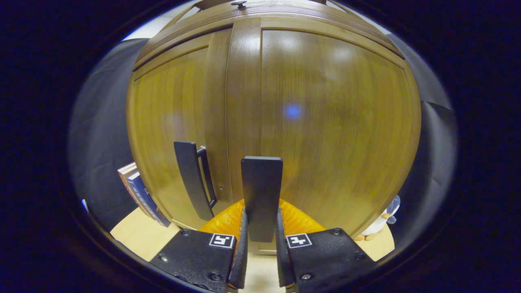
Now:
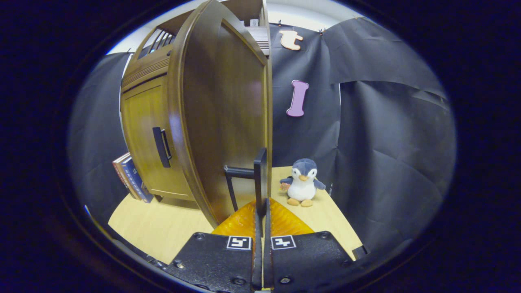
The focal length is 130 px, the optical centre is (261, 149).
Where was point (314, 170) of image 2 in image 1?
moved
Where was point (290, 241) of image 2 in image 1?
on the gripper
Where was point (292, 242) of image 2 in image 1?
on the gripper
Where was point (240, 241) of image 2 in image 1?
on the gripper
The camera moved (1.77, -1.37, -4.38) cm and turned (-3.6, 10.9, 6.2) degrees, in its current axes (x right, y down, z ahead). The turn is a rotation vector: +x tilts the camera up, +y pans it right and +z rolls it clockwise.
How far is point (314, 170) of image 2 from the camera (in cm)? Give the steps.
Match in image 1: it moved, so can't triangulate
Estimated depth: about 23.9 cm
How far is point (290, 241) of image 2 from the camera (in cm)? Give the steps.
Match in image 1: it moves with the camera, so can't triangulate
Estimated depth: about 5.6 cm
